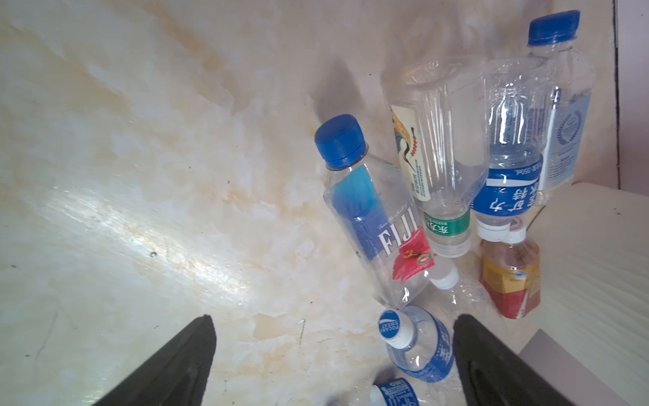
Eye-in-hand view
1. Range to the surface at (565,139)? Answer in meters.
0.220 m
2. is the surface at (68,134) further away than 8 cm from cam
yes
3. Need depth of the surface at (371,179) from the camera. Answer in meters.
0.173 m
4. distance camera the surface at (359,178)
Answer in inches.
6.6 in
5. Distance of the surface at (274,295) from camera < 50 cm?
yes
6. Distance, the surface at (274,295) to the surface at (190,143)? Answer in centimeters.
13.9 cm
